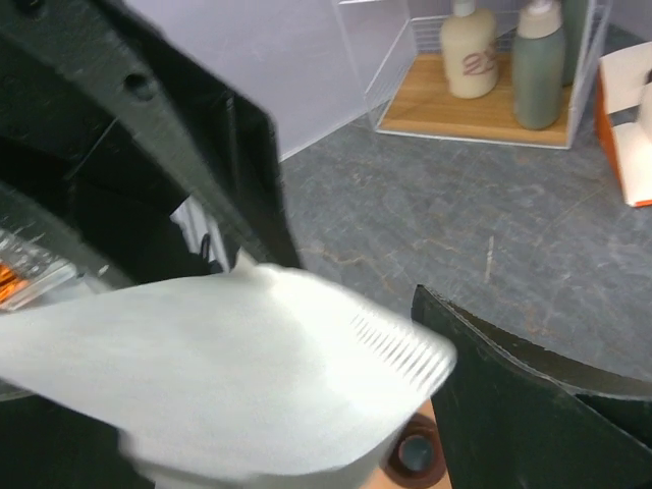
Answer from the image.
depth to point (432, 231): 63 cm
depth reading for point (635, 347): 47 cm
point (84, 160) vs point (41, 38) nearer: point (41, 38)
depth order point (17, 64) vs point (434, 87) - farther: point (434, 87)
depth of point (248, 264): 14 cm
